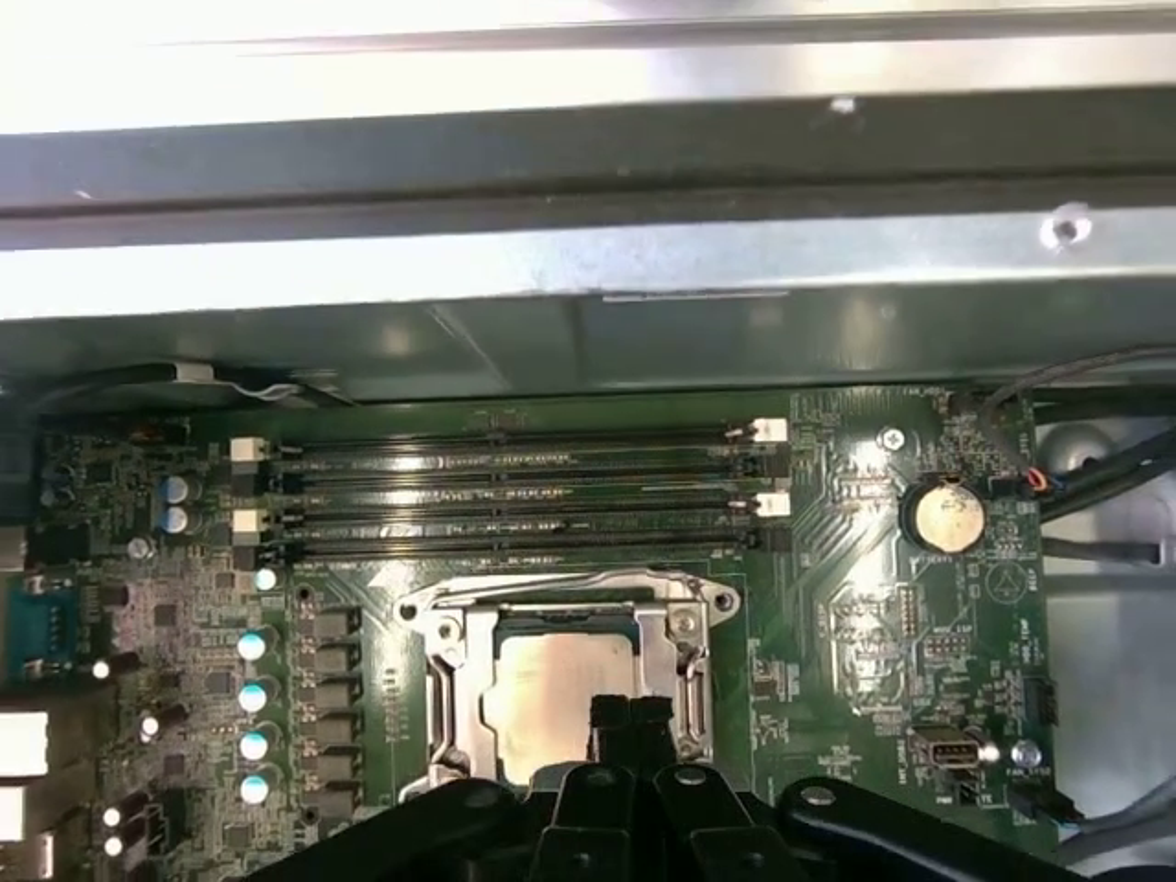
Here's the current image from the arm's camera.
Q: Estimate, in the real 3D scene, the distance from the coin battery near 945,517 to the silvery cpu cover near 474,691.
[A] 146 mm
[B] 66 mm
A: [A]
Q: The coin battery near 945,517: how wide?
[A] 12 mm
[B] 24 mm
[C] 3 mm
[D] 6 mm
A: [B]
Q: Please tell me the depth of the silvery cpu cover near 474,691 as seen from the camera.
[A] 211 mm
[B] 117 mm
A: [A]
